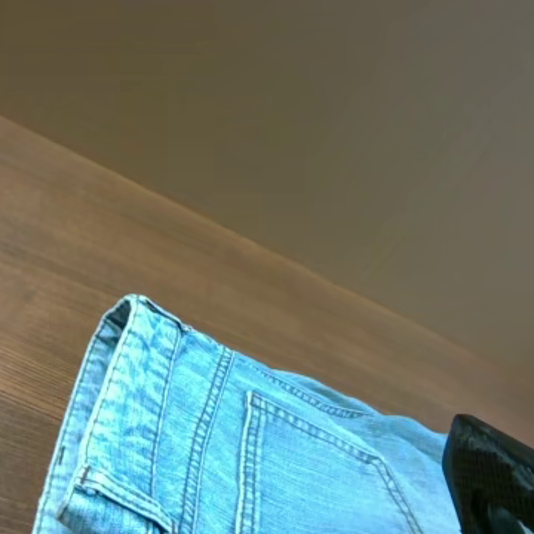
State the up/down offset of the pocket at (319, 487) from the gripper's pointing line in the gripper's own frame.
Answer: Go 22.3 cm down.
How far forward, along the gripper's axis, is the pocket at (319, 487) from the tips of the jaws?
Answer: The pocket at (319, 487) is 17.1 cm ahead.
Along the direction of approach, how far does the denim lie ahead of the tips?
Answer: Still 19.3 cm.
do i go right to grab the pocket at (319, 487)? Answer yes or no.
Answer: yes
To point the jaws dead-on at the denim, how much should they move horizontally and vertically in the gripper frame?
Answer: 6.1 cm to the right and 21.2 cm down.
